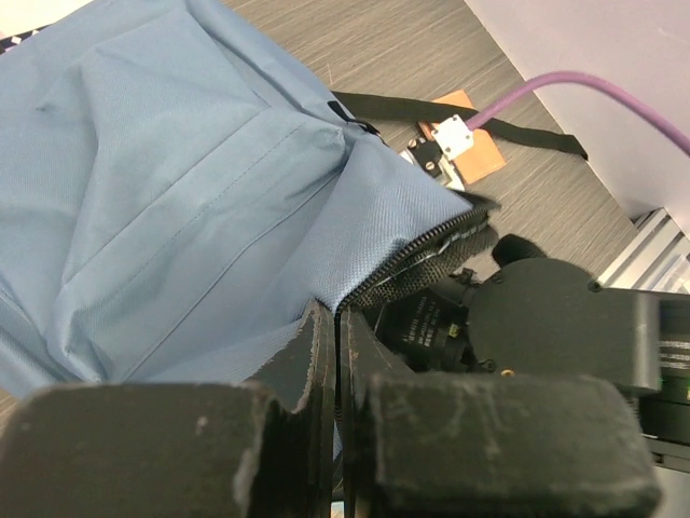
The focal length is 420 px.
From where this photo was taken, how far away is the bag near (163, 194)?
approximately 0.306 m
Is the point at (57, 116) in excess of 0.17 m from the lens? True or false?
true
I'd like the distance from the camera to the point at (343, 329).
approximately 0.115 m
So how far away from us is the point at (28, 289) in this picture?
approximately 0.302 m
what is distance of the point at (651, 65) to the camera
approximately 0.477 m
